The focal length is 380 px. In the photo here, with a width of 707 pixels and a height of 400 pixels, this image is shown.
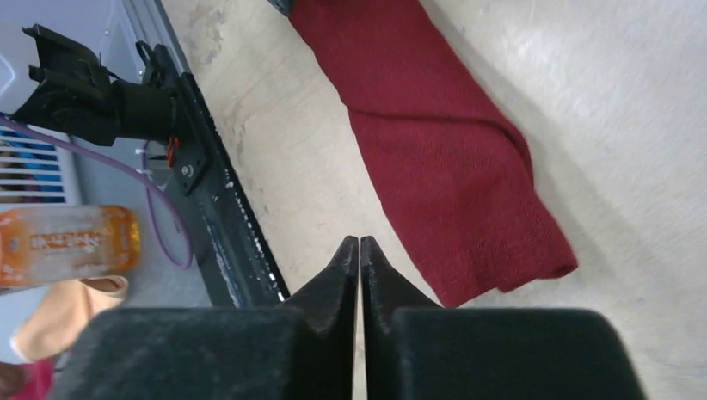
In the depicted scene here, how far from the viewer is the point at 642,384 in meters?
0.166

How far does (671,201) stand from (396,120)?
0.458ft

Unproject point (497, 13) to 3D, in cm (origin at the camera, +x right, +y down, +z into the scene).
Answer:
(8.1, -10.5, 20.7)

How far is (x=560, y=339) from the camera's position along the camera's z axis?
0.032m

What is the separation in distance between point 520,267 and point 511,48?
120 millimetres

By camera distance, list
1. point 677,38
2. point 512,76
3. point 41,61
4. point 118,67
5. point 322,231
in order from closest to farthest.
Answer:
point 677,38 < point 512,76 < point 322,231 < point 41,61 < point 118,67

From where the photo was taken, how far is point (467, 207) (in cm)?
19.1

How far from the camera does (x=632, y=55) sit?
16.7 cm

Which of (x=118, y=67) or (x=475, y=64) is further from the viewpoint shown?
(x=118, y=67)

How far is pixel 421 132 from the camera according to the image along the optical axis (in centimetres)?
21.0

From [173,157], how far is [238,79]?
5.46 inches

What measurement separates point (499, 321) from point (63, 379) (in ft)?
0.124

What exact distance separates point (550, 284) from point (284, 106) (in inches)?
9.89

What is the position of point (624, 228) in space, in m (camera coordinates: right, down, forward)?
(0.127, 0.013, 0.170)

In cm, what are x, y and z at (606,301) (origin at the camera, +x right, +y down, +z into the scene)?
(12.3, 4.9, 17.5)

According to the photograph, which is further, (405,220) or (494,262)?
(405,220)

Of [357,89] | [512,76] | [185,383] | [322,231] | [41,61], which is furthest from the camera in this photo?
[41,61]

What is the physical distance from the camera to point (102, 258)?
50.3cm

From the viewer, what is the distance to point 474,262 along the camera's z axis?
7.29 inches

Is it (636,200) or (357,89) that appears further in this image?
(357,89)

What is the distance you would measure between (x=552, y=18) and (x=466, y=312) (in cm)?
20.8

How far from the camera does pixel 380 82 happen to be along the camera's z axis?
227 mm

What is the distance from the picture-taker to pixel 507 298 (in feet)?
0.679
